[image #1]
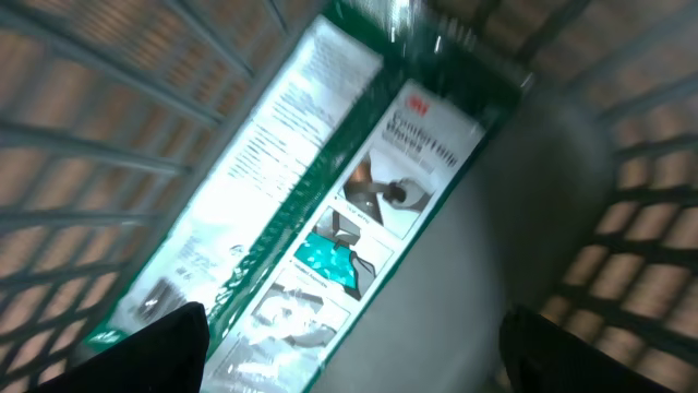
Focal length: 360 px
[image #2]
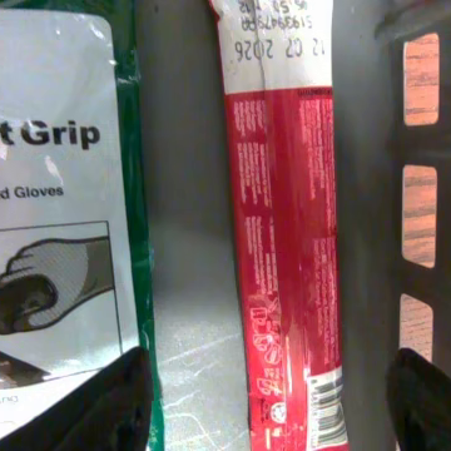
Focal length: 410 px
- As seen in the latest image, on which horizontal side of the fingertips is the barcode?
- Right.
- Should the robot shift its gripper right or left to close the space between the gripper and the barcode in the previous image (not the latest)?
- Left.
